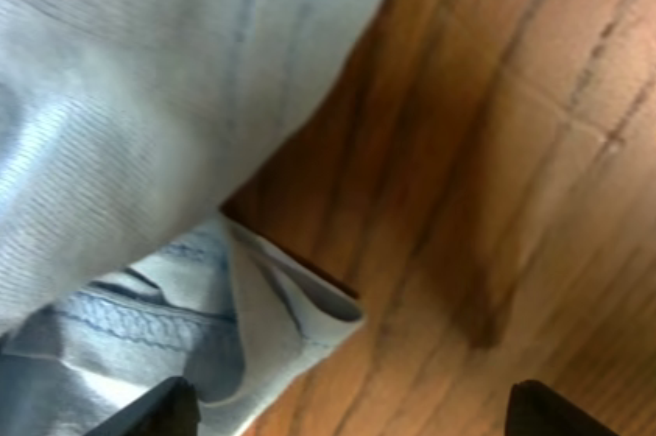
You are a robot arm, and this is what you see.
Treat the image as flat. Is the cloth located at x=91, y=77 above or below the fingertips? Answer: Above.
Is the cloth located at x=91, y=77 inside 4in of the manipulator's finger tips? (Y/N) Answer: Y.
